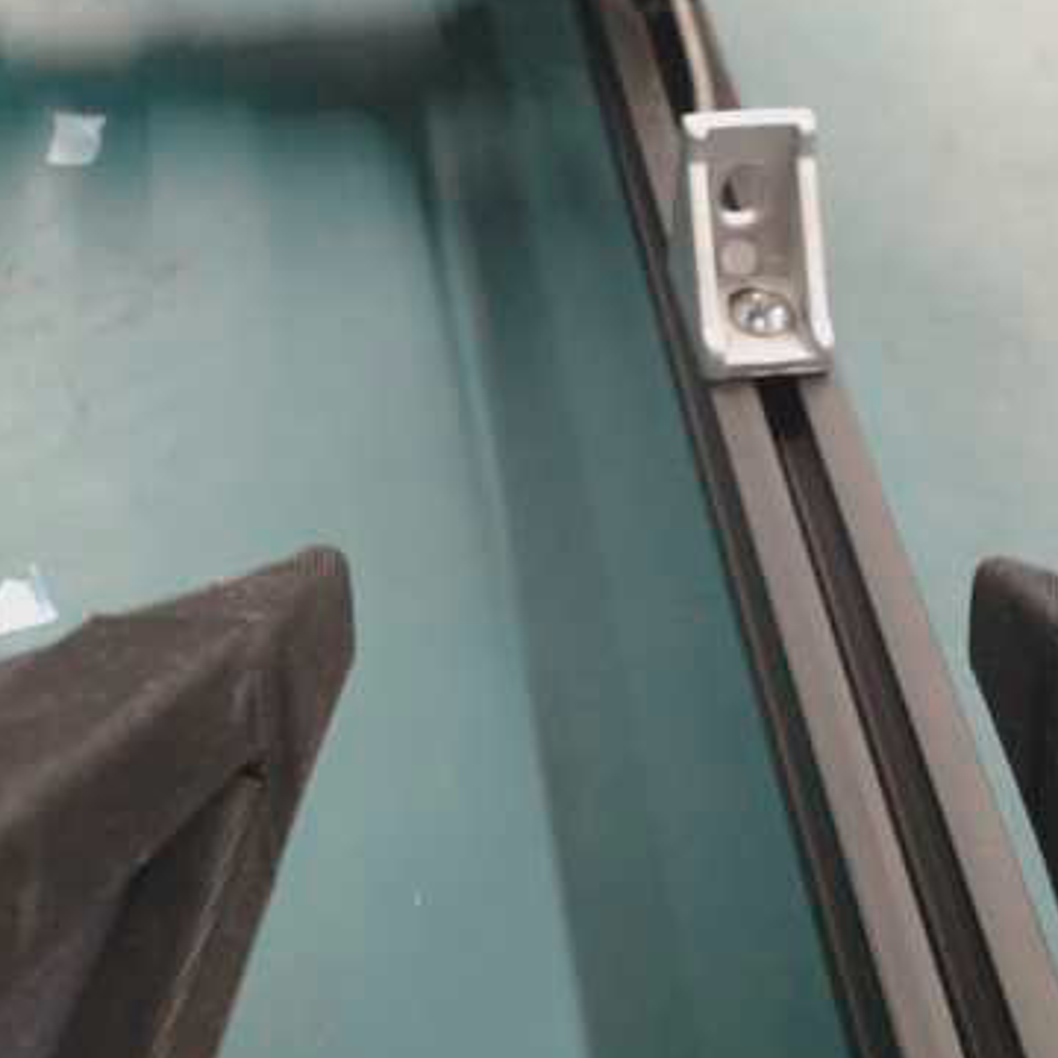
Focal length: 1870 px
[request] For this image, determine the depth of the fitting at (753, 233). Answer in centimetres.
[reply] That's 26.0 cm.
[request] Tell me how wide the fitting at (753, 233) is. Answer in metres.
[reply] Maybe 0.020 m.
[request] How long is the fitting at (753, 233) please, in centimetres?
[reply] I'd guess 3.6 cm.
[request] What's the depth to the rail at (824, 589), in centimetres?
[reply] It's roughly 22.9 cm from the lens.
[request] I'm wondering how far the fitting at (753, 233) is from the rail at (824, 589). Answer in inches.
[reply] 2.3 in or so.
